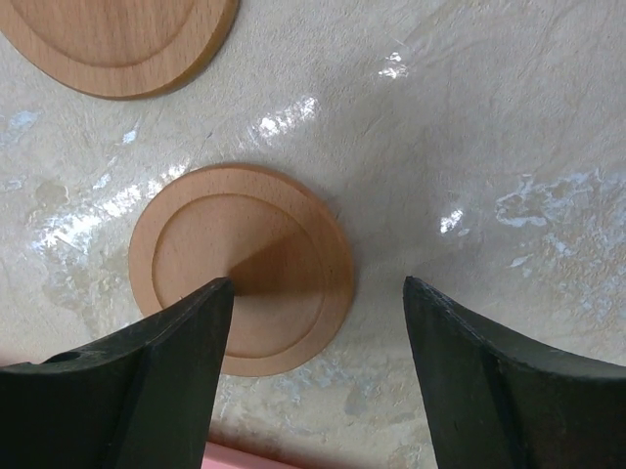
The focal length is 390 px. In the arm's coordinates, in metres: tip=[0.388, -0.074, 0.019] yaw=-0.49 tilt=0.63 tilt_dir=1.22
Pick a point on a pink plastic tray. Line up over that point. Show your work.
Pink plastic tray: pixel (227, 454)
Going straight down, the gripper lands at: (317, 285)
Error right in the picture ≈ -0.043 m
Error up in the picture ≈ -0.089 m
Picture right, in the arm's axes = (cos(yaw), sin(yaw)) = (cos(-0.49), sin(-0.49)) = (0.882, -0.471)
Picture up, in the arm's axes = (-sin(yaw), cos(yaw)) = (0.471, 0.882)
Move = error right × picture right + error up × picture up = -0.043 × (0.882, -0.471) + (-0.089) × (0.471, 0.882) = (-0.080, -0.058) m
Target = tip + move = (0.388, -0.074) + (-0.080, -0.058) = (0.308, -0.132) m
Length of the move = √((-0.080)² + (-0.058)²) = 0.099 m
Lined up before moving (within 0.02 m)? 0.099 ≥ 0.02, so no
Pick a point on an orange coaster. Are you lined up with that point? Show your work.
Orange coaster: pixel (240, 222)
Going straight down, the gripper lands at: (317, 285)
Error right in the picture ≈ -0.029 m
Error up in the picture ≈ 0.024 m
Picture right, in the arm's axes = (cos(yaw), sin(yaw)) = (cos(-0.49), sin(-0.49)) = (0.882, -0.471)
Picture up, in the arm's axes = (-sin(yaw), cos(yaw)) = (0.471, 0.882)
Move = error right × picture right + error up × picture up = -0.029 × (0.882, -0.471) + 0.024 × (0.471, 0.882) = (-0.014, 0.035) m
Target = tip + move = (0.388, -0.074) + (-0.014, 0.035) = (0.374, -0.039) m
Length of the move = √((-0.014)² + 0.035²) = 0.038 m
Lined up (within 0.02 m)? 0.038 ≥ 0.02, so no
